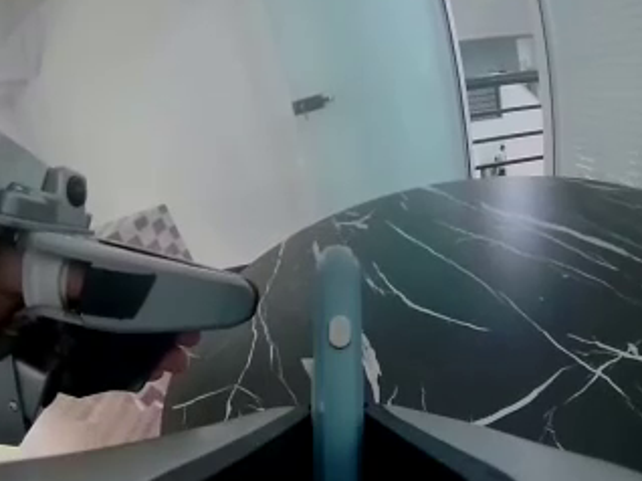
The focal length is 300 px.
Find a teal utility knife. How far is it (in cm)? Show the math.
Position in the image: (334, 393)
Endpoints: (313, 411), (364, 411)
Size in pixels = 364 - 313 = 51 px
Actual size ~ 1.6 cm
Distance = focal length * actual size / size in pixels = 300 * 1.6 / 51 = 9.4 cm
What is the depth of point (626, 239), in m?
0.320
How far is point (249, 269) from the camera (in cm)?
54.3
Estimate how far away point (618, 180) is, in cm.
53.3
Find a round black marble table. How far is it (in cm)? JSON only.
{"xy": [606, 334], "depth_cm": 21.7}
